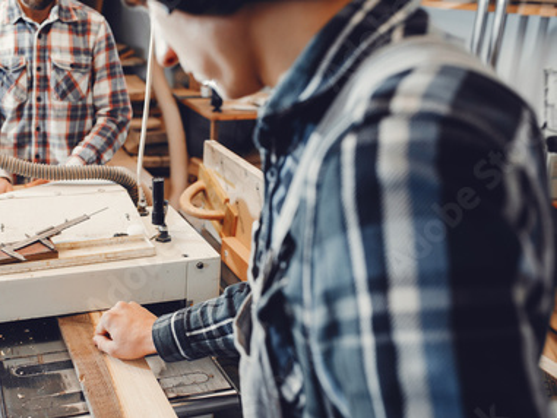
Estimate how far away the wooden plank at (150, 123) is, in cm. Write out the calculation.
Edge pixels: (129, 125), (163, 122)
Physical size ≈ 19.6 cm
Apparent size = √((163 - 129)² + (125 - 122)²) = 34 px
Focal length ≈ 620 px
Distance from the camera = focal length × physical size / apparent size = 620 × 19.6 / 34 = 357.4 cm
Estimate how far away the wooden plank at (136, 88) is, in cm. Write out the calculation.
Edge pixels: (134, 74), (134, 101)
Physical size ≈ 15.8 cm
Apparent size = 101 - 74 = 27 px
Distance from the camera = focal length × physical size / apparent size = 620 × 15.8 / 27 = 362.8 cm
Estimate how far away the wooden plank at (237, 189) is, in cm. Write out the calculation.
Edge pixels: (203, 142), (252, 228)
Physical size ≈ 24.4 cm
Apparent size = √((252 - 203)² + (228 - 142)²) = 99 px
Distance from the camera = focal length × physical size / apparent size = 620 × 24.4 / 99 = 152.8 cm
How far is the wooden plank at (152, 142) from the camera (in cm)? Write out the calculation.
Edge pixels: (123, 144), (167, 143)
Physical size ≈ 25.9 cm
Apparent size = √((167 - 123)² + (144 - 143)²) = 44 px
Distance from the camera = focal length × physical size / apparent size = 620 × 25.9 / 44 = 365.0 cm
